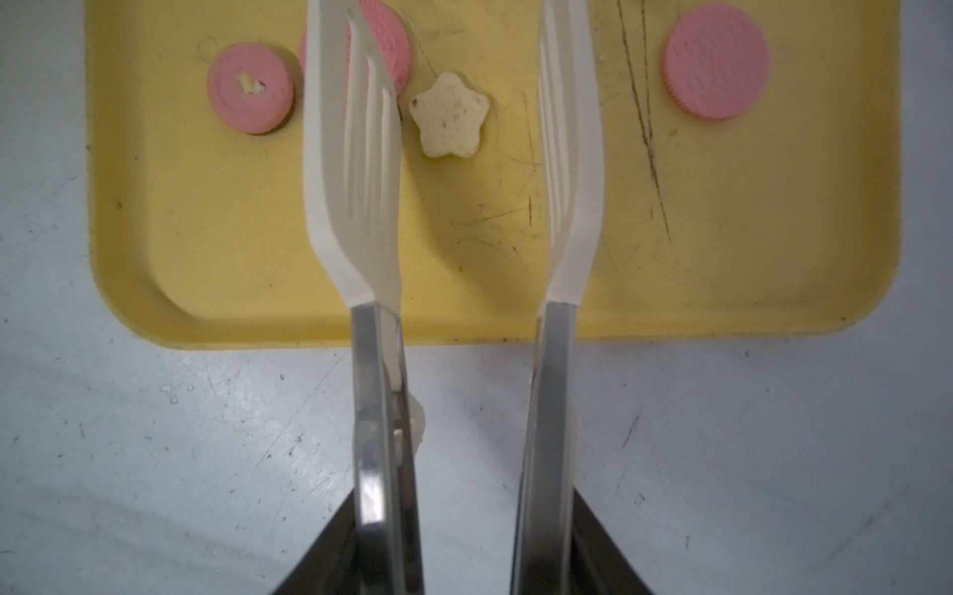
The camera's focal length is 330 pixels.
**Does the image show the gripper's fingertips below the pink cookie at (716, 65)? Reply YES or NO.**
YES

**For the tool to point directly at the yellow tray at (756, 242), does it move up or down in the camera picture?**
up

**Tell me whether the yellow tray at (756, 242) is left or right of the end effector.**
right

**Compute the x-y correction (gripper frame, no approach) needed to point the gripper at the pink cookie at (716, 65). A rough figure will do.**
102 mm to the right, 107 mm up

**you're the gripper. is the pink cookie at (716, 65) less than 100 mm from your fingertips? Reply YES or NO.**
NO

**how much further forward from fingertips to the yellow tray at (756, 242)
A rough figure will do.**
roughly 74 mm

